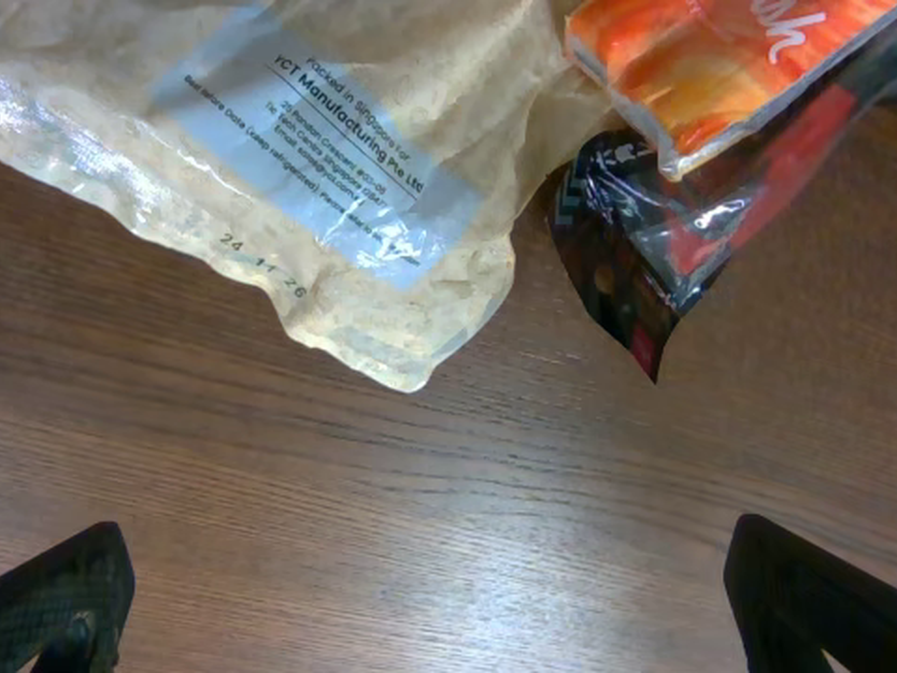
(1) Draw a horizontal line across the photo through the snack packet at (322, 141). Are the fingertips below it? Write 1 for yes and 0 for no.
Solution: 1
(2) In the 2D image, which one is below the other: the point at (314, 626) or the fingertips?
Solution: the point at (314, 626)
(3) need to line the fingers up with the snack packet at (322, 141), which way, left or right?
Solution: left
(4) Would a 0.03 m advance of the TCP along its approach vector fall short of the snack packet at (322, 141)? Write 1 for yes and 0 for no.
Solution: 1
